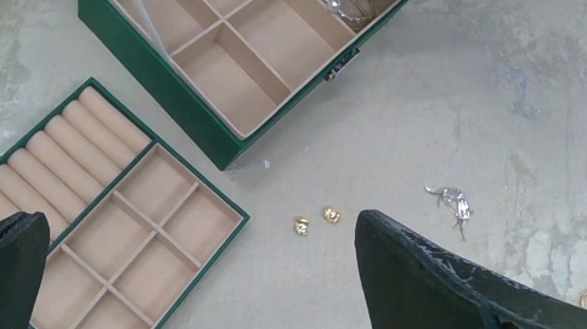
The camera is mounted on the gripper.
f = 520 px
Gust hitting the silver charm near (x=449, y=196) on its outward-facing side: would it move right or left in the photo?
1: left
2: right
1: left

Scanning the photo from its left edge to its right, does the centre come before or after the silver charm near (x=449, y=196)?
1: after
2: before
2: before

